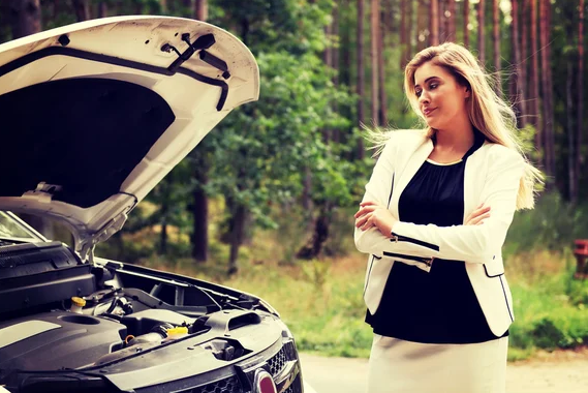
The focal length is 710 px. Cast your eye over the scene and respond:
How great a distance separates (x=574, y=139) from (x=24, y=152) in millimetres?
25878

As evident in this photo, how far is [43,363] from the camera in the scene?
2876 millimetres

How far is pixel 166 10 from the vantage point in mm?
12054

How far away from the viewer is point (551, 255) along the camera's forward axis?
12.1m

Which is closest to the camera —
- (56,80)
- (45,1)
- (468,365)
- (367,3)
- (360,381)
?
(468,365)

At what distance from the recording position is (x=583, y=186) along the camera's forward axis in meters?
24.8

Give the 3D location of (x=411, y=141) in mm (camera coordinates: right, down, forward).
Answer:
(477, -224, 2887)

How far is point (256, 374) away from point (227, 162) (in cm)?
878

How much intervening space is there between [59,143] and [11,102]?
0.60 m

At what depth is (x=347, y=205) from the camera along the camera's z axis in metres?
14.3

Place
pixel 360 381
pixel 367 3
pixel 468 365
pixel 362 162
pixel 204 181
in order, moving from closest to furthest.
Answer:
1. pixel 468 365
2. pixel 360 381
3. pixel 204 181
4. pixel 362 162
5. pixel 367 3

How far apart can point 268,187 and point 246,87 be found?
8.20 m

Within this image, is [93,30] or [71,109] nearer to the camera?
[93,30]

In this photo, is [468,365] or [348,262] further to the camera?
[348,262]

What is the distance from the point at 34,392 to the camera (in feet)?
8.42

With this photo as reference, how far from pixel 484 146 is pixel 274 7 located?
32.2ft

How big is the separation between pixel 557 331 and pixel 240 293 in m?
4.69

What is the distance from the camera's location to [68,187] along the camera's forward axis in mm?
4067

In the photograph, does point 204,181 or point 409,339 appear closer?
point 409,339

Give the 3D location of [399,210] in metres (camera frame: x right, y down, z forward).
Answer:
(0.41, 0.05, 2.74)

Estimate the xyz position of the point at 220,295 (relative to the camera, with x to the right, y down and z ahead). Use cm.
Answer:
(-41, 55, 397)

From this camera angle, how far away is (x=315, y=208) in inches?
576

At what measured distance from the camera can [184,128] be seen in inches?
159
